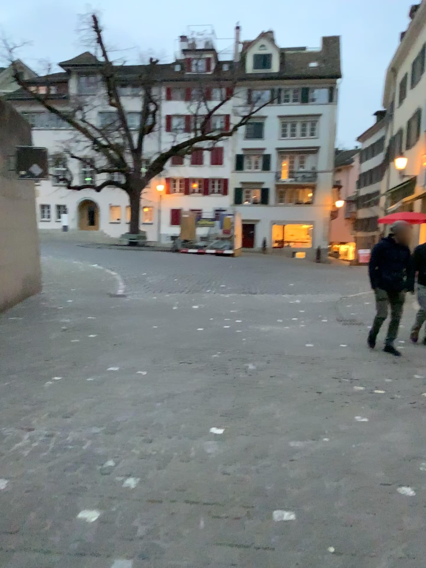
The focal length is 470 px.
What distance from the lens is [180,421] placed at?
343 cm

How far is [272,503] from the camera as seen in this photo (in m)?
2.44

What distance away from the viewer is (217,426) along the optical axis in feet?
11.1

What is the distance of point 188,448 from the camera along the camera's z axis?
302 cm

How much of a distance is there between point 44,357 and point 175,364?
1329 mm

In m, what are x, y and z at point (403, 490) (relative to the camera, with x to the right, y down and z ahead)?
(1.09, 1.20, 2.66)

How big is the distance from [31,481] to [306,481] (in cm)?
152

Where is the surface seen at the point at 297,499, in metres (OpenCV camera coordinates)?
(0.45, 1.18, 2.49)

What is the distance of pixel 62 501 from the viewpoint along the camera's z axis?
92.0 inches

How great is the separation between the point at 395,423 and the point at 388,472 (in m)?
0.86

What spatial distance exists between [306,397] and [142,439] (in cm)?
165

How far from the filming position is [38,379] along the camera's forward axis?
4.15 meters

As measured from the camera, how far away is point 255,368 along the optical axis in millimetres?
4871

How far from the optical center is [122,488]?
2.49 meters

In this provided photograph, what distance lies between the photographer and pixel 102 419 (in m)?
3.38

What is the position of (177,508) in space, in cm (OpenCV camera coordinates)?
(-17, 115, 235)
